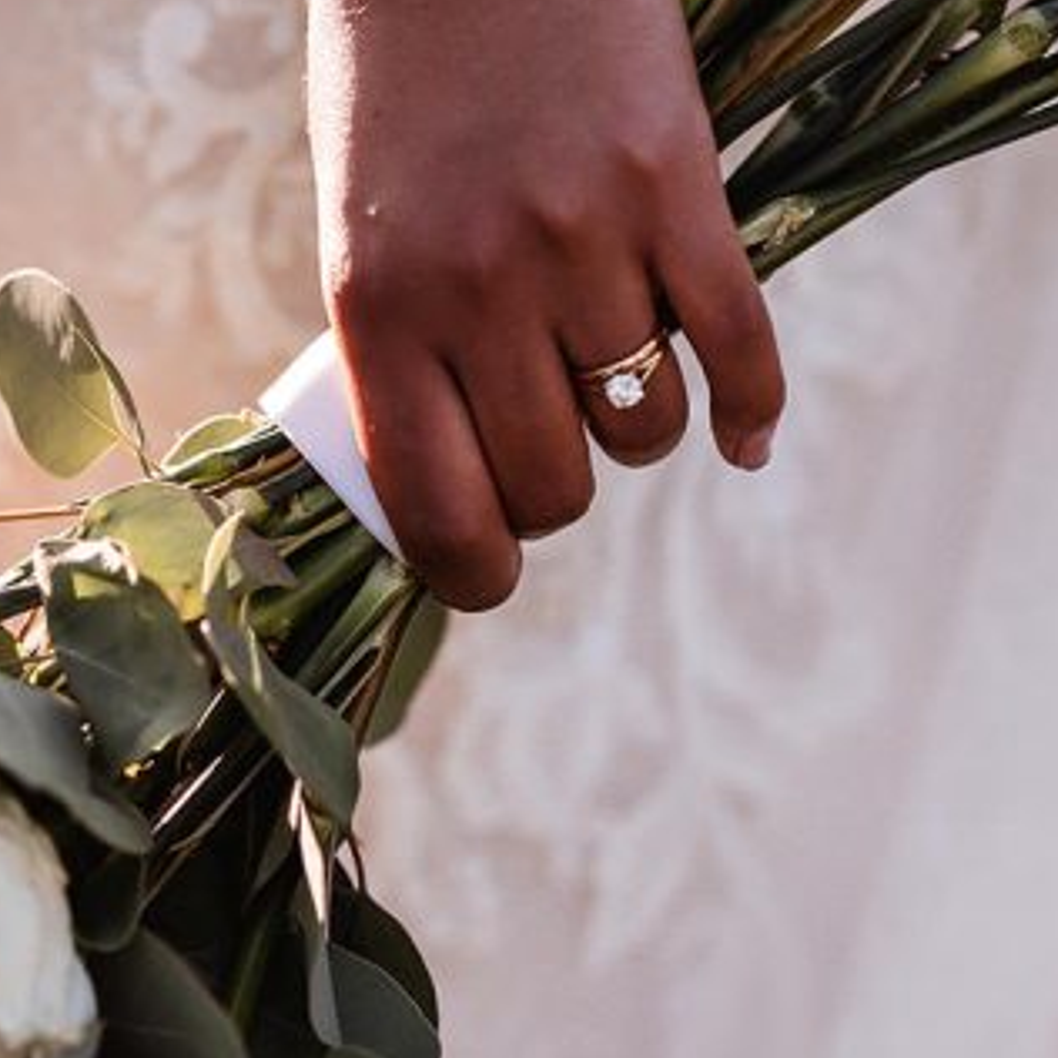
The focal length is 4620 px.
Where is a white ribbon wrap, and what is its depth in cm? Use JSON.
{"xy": [326, 430], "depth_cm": 89.9}
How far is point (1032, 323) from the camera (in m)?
1.07
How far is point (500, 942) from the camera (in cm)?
107.4
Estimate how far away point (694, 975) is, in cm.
108.0
